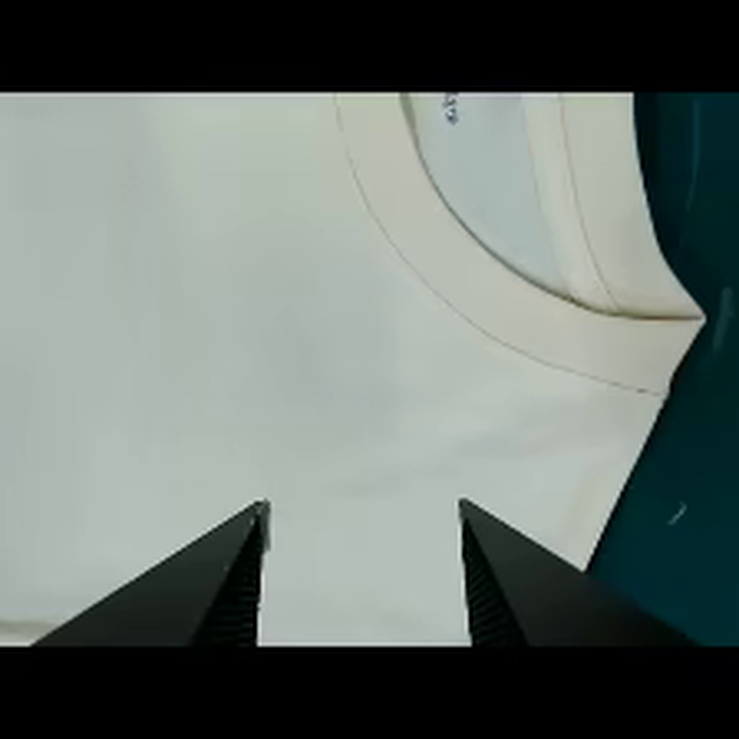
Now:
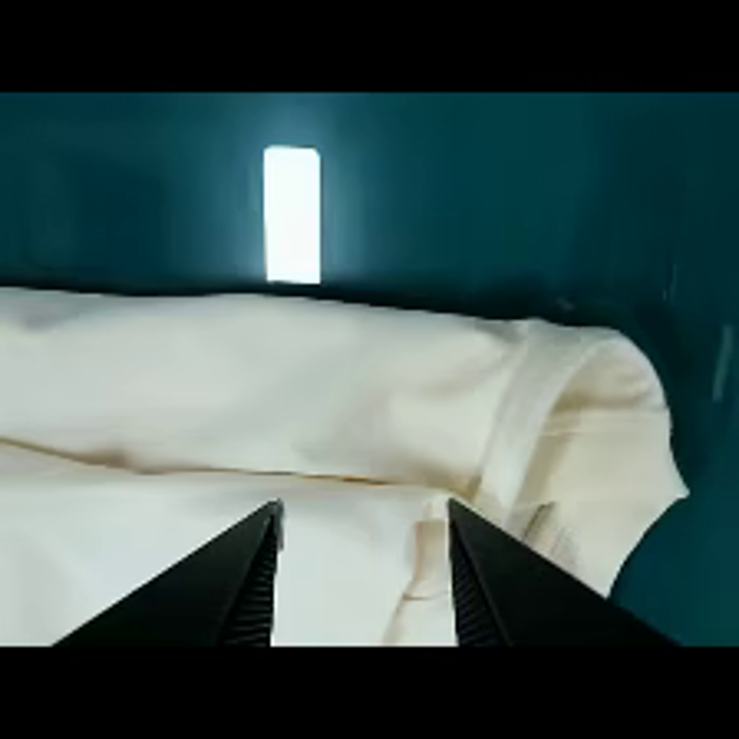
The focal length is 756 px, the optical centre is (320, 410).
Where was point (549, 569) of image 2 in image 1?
on the gripper
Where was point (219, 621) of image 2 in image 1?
on the gripper
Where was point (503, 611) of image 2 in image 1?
on the gripper
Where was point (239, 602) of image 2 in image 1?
on the gripper
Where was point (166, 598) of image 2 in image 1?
on the gripper
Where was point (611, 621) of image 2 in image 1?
on the gripper
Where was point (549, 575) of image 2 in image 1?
on the gripper
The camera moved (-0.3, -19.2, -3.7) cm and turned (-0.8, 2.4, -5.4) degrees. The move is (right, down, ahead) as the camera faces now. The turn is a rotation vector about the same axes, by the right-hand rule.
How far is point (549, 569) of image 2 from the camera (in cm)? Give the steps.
Match in image 1: it moves with the camera, so can't triangulate
Depth ≈ 13.2 cm
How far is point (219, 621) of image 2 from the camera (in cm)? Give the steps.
Match in image 1: it moves with the camera, so can't triangulate
Depth ≈ 11.2 cm
